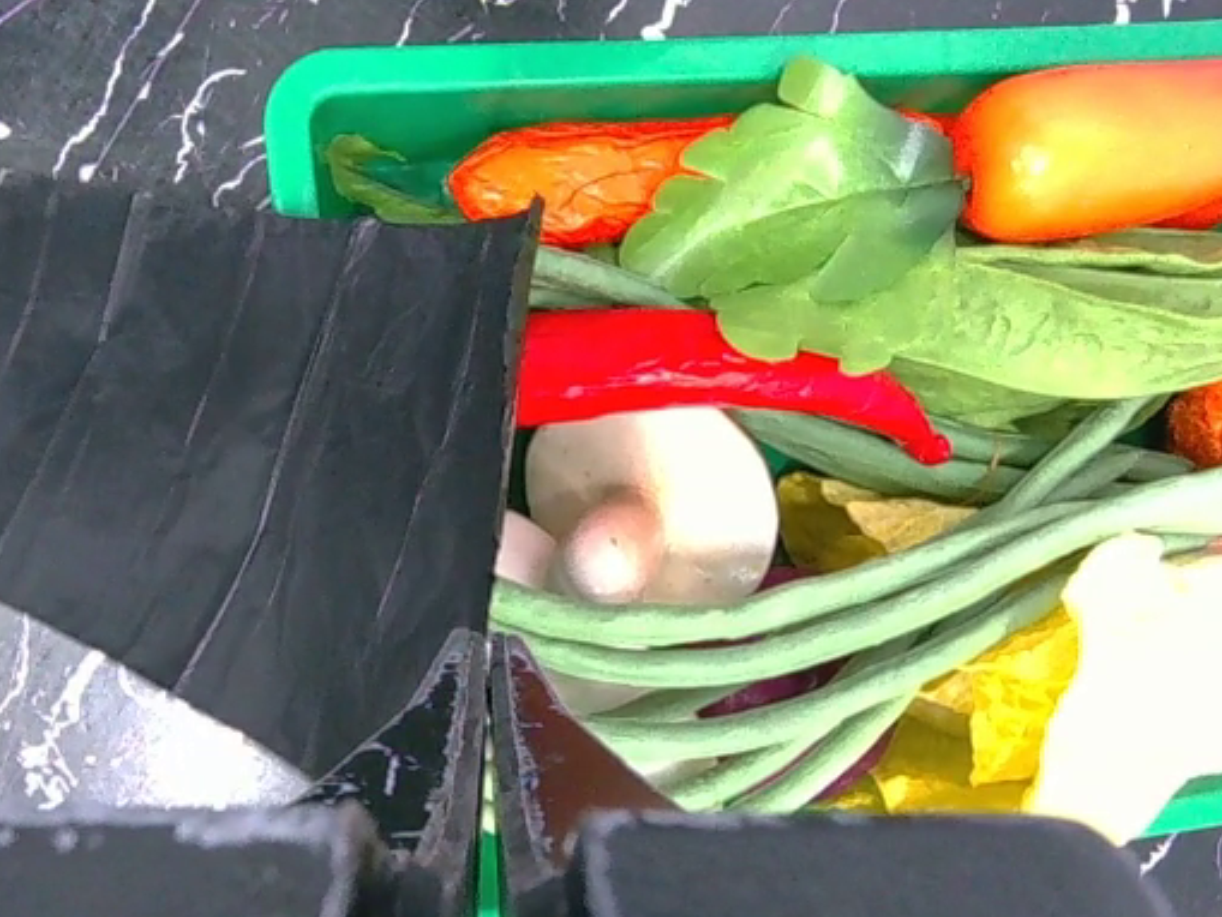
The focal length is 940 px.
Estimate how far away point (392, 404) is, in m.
0.267
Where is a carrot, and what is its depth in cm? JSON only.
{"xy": [1076, 152], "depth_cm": 24.7}
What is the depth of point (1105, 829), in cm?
24.7
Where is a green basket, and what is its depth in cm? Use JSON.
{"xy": [426, 99], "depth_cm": 24.4}
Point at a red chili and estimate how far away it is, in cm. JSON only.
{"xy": [591, 363], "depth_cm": 25.2}
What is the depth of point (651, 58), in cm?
24.5
